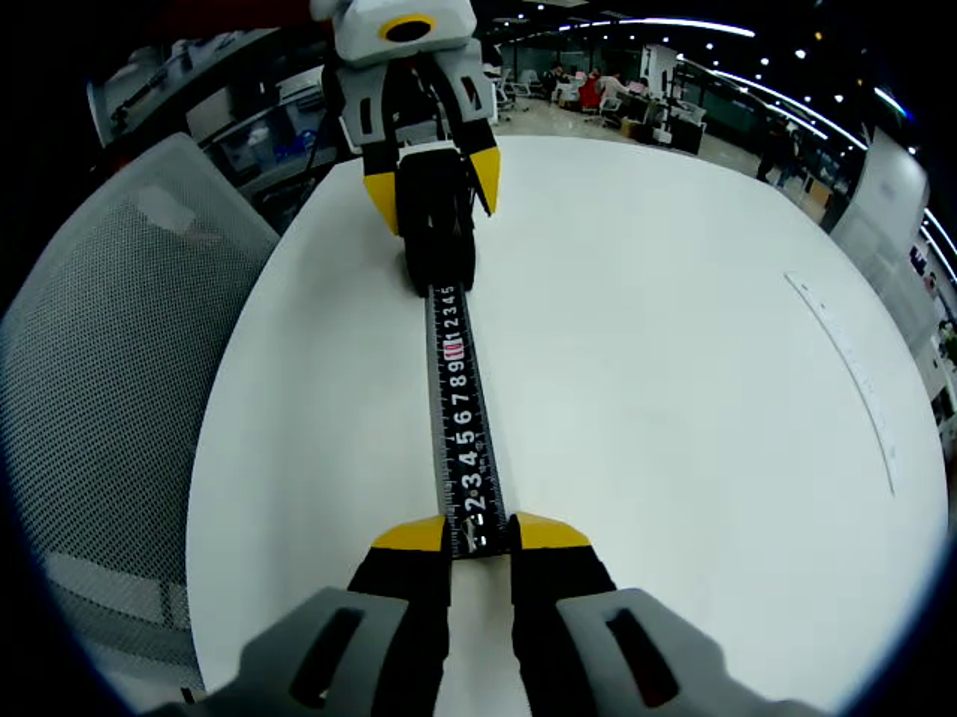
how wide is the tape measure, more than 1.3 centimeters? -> Yes.
